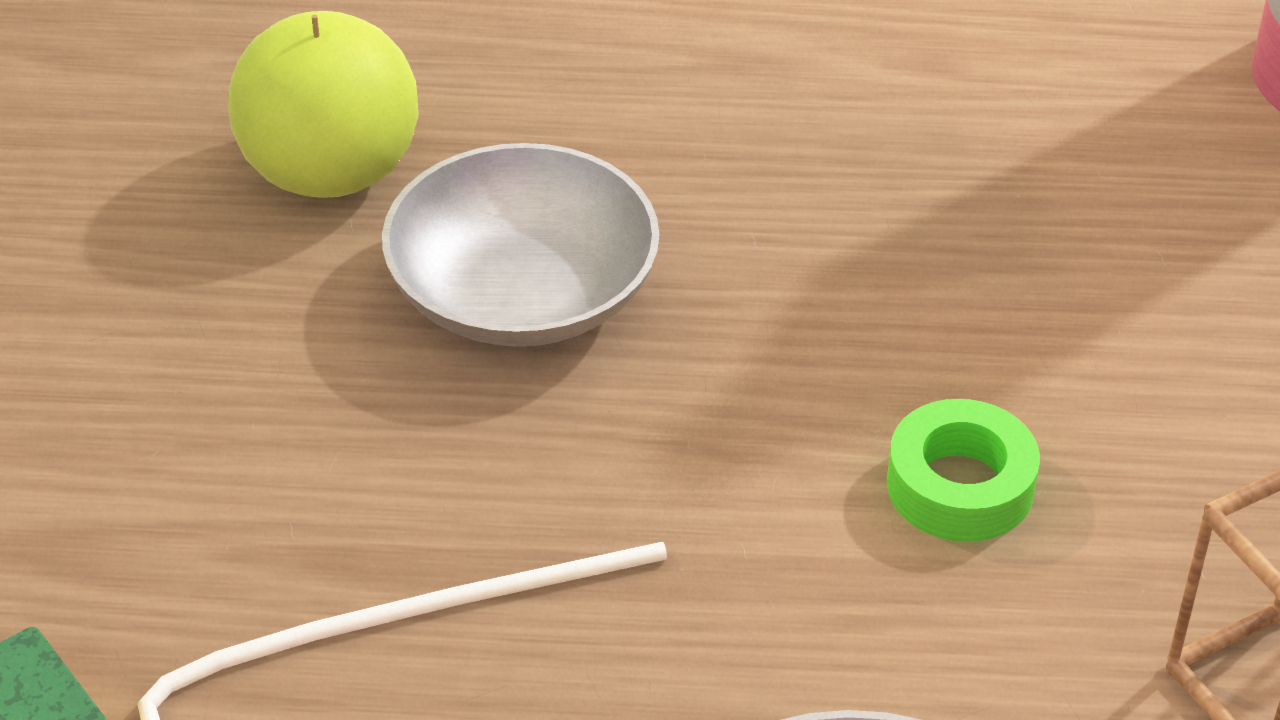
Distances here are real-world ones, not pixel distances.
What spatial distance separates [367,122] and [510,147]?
6.2cm

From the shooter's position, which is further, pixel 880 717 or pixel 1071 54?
pixel 1071 54

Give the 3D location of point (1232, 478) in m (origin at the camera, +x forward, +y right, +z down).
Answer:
(1.000, 0.228, 0.046)

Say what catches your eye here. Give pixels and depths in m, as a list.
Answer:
- bowl [520, 243]: 1.084 m

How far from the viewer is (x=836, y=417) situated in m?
1.021

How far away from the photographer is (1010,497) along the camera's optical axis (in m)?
0.967

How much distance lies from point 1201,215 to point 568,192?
0.270m

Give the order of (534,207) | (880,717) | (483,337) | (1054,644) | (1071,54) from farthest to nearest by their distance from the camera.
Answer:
(1071,54) → (534,207) → (483,337) → (1054,644) → (880,717)

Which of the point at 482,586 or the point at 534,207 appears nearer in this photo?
the point at 482,586

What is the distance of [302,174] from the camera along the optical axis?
1071 mm

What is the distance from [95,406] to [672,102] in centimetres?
29.6

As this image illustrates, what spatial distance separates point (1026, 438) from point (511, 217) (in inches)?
9.58

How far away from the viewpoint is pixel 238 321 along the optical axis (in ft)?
3.465

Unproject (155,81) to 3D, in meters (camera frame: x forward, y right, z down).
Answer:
(1.163, -0.217, -0.125)

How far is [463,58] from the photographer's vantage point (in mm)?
1176

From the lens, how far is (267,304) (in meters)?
1.063

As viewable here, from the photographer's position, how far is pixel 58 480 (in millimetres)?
995

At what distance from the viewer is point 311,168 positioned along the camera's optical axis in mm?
1068
